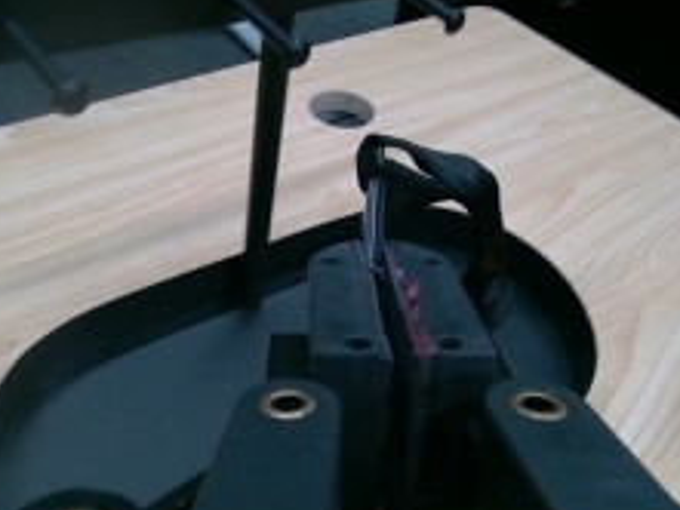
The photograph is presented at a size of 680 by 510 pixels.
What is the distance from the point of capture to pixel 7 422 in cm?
27.9

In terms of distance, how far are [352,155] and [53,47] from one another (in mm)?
297

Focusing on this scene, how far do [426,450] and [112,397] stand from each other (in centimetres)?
25.3

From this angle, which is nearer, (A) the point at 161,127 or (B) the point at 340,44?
(A) the point at 161,127

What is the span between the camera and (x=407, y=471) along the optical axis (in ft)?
0.271

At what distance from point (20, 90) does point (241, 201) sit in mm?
1388

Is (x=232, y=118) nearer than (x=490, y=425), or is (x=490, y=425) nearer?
(x=490, y=425)

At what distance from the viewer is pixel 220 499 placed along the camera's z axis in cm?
5.7

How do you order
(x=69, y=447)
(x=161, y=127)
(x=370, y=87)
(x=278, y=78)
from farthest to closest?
(x=370, y=87), (x=161, y=127), (x=69, y=447), (x=278, y=78)

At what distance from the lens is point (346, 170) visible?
1.485 feet

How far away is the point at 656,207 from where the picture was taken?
473 millimetres

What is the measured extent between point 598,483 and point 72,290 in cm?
33.0

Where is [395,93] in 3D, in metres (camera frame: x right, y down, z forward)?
(0.043, -0.127, 0.529)

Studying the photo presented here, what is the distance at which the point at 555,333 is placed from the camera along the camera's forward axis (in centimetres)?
37.0

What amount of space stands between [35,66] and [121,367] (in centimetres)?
19.1

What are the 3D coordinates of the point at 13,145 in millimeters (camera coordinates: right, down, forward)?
(-210, -70, 419)

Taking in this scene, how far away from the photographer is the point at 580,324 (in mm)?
352

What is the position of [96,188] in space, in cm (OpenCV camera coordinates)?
(-14.9, -4.1, 40.3)

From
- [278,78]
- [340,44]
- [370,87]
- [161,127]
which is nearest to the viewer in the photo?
[278,78]

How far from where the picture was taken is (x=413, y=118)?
507 millimetres

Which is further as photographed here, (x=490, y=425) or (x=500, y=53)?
(x=500, y=53)

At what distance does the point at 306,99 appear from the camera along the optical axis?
0.505 meters

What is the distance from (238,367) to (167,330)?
0.134 ft
